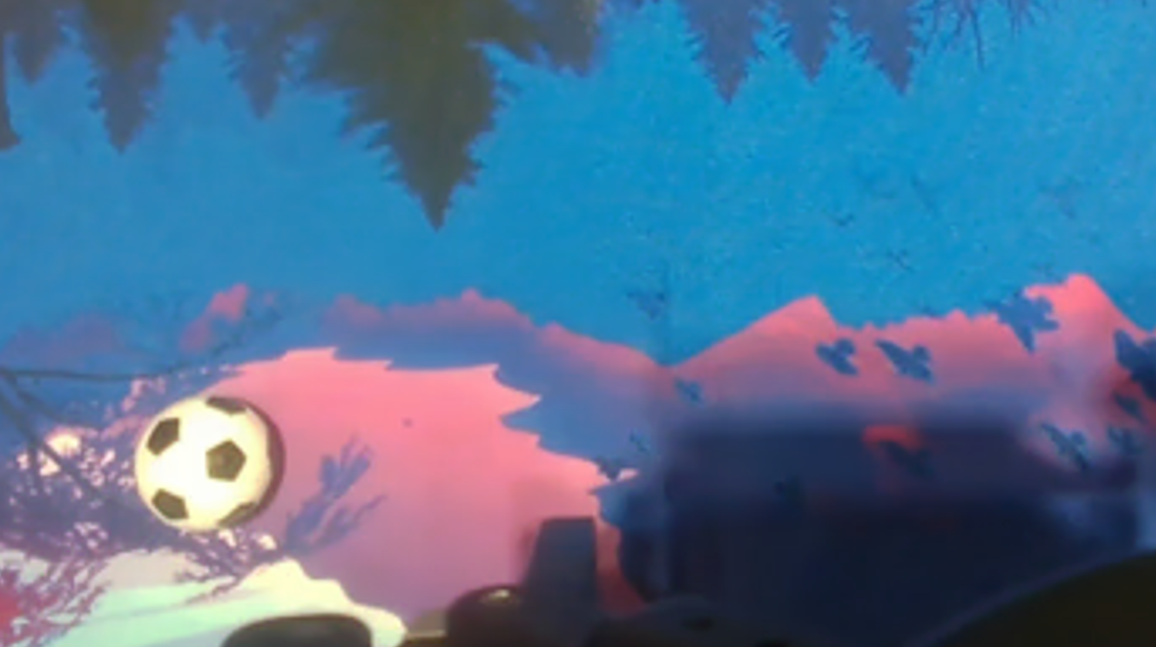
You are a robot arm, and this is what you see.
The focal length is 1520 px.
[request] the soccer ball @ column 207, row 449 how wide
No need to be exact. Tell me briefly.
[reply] Looks like 37mm.
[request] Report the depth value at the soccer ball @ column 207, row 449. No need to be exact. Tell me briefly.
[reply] About 397mm.
